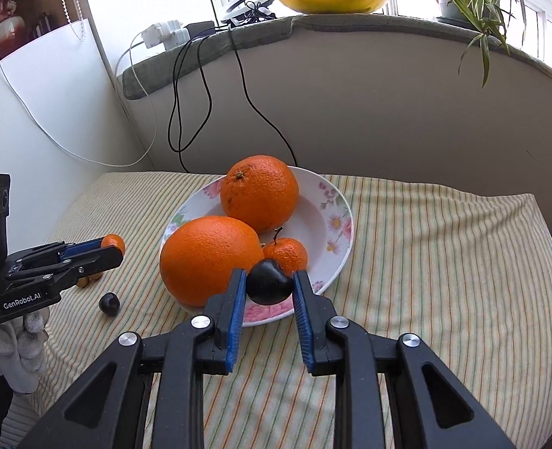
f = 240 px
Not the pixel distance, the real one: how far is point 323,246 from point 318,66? approx 0.280m
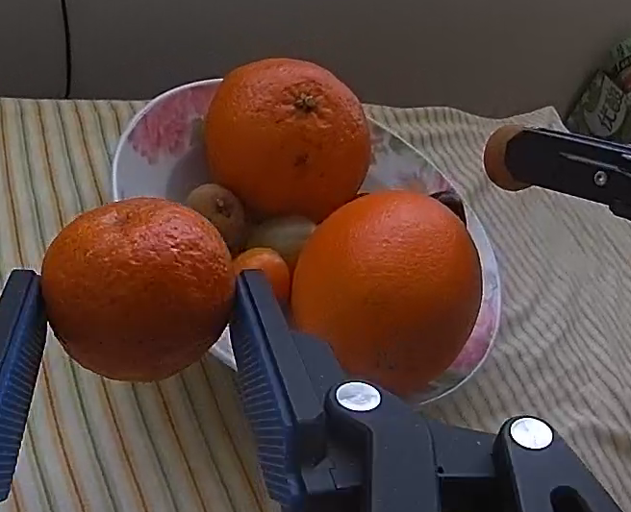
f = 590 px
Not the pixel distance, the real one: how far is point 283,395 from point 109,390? approx 0.120m
